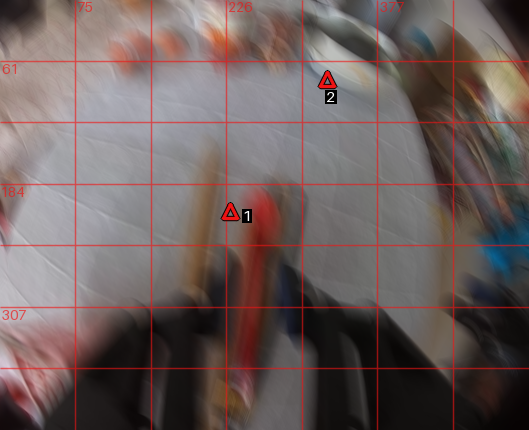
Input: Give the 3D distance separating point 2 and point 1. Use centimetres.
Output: Around 26.1 cm.
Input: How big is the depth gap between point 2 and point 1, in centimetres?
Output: Around 8.1 cm.
